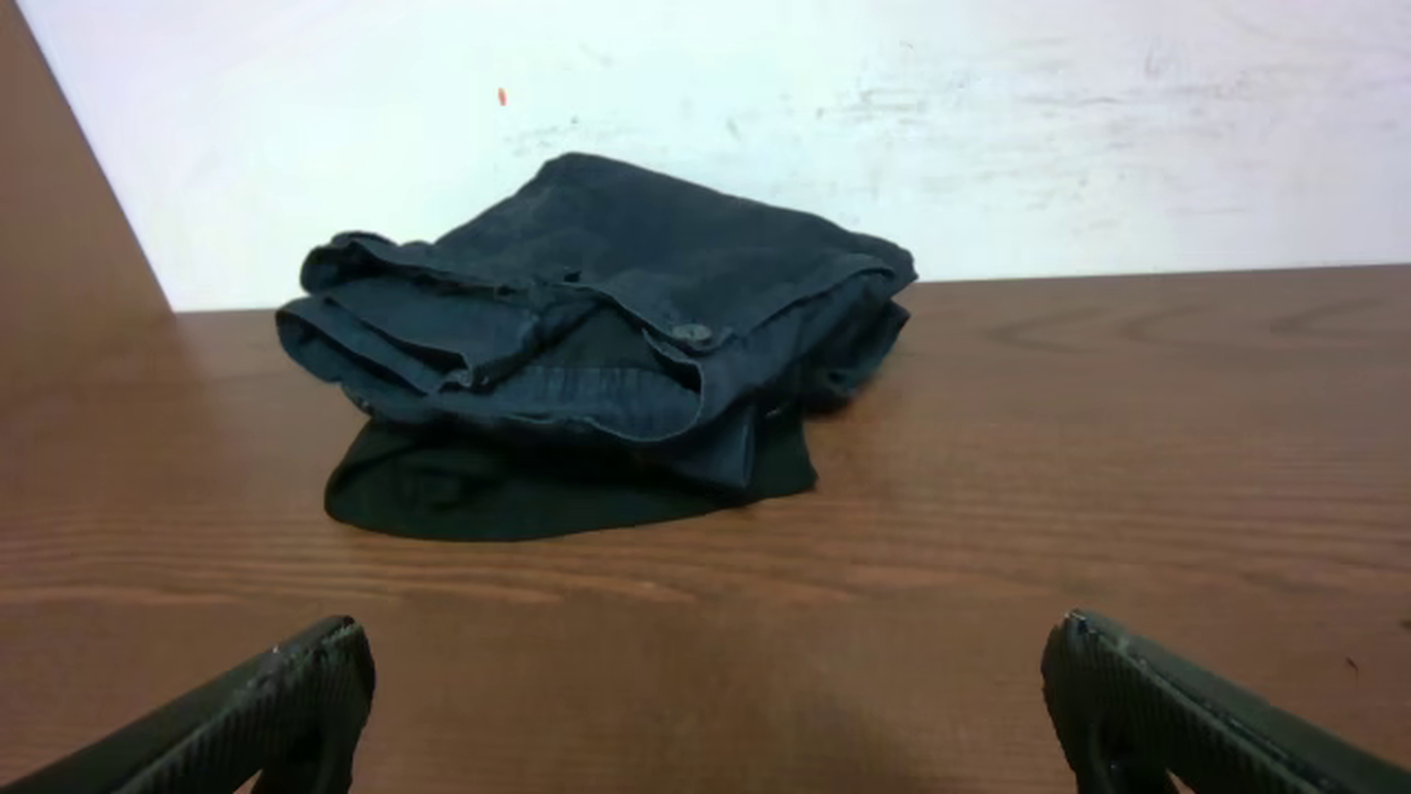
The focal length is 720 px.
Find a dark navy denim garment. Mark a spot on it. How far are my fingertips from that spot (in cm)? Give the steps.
Where the fingertips would meet: at (704, 651), depth ≈ 9.5 cm
Dark navy denim garment: at (746, 290), depth ≈ 35.9 cm
Ahead = object depth - fingertip depth = 35.9 - 9.5 = 26.4 cm
Right of the fingertips ≈ 1.8 cm
Down from the fingertips ≈ -8.8 cm
Total distance = √(ahead² + right² + down²) = √(26.4² + 1.8² + (-8.8)²) = 27.9 cm
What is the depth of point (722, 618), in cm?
31.3
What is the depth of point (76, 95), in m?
0.561
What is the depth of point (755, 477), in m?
0.372
